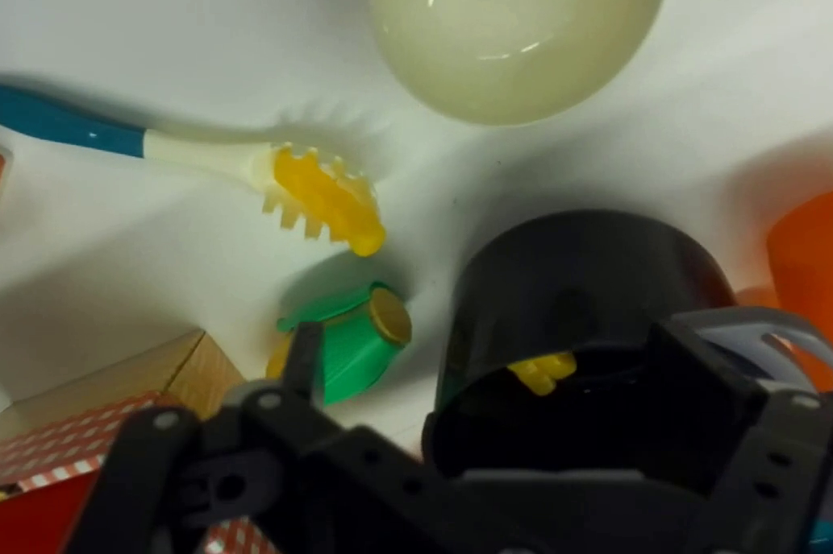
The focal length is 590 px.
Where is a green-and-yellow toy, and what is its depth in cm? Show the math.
Position in the image: (361, 345)
Opposite edges: (321, 300), (355, 395)
Size in the image = sqrt((355 - 321)^2 + (395 - 300)^2) = 101 px
Actual size ≈ 4.4 cm
Distance = focal length * actual size / size in the image = 590 * 4.4 / 101 = 25.7 cm
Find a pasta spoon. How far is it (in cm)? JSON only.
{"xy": [203, 151], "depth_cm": 23.5}
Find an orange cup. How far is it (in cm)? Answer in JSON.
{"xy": [831, 271], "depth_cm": 19.8}
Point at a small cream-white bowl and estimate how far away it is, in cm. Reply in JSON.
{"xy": [510, 46], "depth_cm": 20.8}
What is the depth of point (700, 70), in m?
0.207
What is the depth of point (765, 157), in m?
0.222
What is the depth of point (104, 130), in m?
0.230
